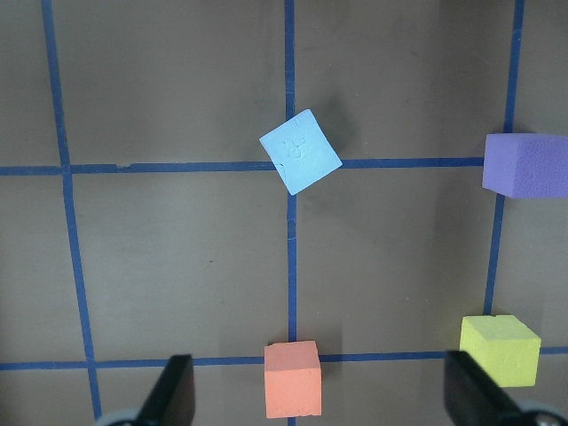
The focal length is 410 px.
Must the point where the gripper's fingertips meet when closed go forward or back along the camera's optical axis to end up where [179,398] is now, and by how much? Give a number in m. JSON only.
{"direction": "back", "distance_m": 0.033}

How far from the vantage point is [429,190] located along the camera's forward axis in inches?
18.08

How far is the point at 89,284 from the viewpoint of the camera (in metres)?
0.474

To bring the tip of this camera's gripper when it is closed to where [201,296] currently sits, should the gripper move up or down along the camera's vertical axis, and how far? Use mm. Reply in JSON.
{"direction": "down", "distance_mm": 40}

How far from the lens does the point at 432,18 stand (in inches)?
16.48

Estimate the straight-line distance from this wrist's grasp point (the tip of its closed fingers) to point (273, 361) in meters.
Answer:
0.316

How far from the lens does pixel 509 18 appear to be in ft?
1.379

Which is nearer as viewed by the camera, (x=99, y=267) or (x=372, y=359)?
(x=99, y=267)

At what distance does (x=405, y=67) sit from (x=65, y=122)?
0.360 meters

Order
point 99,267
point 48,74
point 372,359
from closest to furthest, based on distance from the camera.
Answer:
point 48,74 < point 99,267 < point 372,359

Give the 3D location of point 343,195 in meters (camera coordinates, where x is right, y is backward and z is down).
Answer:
(0.064, -0.459, -0.019)

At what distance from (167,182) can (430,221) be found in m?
0.297

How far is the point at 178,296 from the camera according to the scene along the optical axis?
48.0 centimetres

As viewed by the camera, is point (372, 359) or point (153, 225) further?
point (372, 359)

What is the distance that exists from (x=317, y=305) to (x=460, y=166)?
0.226 metres

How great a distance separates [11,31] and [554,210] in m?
0.611

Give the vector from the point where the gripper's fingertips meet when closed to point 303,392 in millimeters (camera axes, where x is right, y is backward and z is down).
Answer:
(7, -284, 136)

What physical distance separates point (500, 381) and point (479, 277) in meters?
0.114

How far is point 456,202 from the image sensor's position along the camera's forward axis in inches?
18.24

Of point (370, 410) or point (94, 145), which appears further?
point (370, 410)

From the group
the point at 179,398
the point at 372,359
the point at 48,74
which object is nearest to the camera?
the point at 179,398

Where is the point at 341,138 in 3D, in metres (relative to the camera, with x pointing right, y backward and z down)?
(0.060, -0.444, -0.081)

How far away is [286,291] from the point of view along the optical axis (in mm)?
482

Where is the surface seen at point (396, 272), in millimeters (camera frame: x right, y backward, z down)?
(128, -481, 70)

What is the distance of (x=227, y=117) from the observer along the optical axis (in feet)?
1.430

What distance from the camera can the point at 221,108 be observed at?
43.4 cm

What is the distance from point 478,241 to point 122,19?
45.2 centimetres
